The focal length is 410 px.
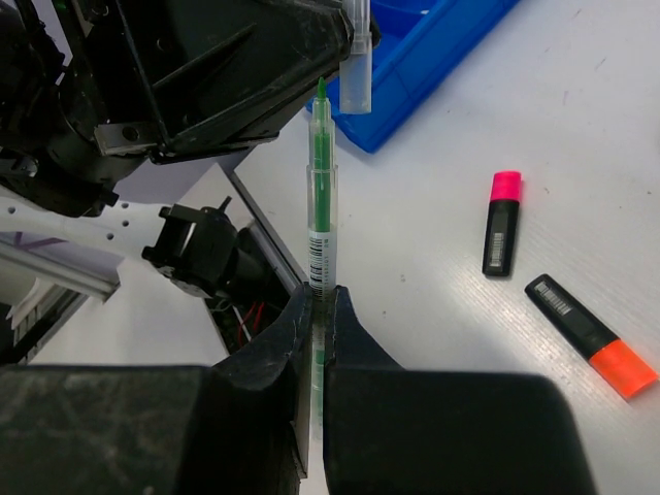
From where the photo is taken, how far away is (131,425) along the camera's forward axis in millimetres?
31

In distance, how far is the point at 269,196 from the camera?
60.1cm

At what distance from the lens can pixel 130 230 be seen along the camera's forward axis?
404 mm

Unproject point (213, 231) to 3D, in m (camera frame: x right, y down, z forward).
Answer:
(-0.129, -0.014, 0.419)

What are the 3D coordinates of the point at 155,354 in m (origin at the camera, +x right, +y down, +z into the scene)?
(-0.263, 0.157, 0.574)

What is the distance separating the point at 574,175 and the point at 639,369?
0.584 ft

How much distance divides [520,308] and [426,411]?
1.142 ft

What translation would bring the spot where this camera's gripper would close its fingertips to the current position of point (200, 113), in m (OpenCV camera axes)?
(-0.047, -0.069, 0.005)

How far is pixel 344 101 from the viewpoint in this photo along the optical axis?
129 millimetres

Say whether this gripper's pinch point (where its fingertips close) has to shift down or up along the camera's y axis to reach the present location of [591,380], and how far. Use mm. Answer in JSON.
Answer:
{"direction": "down", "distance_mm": 81}

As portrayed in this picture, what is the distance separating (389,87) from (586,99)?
206 mm

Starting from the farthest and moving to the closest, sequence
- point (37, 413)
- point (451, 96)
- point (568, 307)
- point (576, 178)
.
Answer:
1. point (451, 96)
2. point (576, 178)
3. point (568, 307)
4. point (37, 413)

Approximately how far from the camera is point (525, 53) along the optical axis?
465 millimetres

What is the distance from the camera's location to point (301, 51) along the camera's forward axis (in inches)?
4.79

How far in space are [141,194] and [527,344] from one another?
2.037 ft

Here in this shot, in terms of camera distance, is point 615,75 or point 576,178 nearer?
point 576,178

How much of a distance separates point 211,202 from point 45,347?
44.7cm

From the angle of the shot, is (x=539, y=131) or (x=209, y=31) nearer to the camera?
(x=209, y=31)

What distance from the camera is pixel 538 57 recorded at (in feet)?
1.481

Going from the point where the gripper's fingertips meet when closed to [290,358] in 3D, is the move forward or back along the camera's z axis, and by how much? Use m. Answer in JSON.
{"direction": "back", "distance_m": 0.067}

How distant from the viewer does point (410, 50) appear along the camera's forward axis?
46.3 centimetres

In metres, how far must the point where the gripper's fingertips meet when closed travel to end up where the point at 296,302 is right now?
0.028

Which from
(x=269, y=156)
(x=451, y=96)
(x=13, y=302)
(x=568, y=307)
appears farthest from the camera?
(x=13, y=302)

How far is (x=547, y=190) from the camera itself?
377 millimetres

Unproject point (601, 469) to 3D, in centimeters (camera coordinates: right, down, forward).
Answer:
(17.7, 15.2, 26.9)

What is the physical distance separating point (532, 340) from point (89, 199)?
34.3 cm
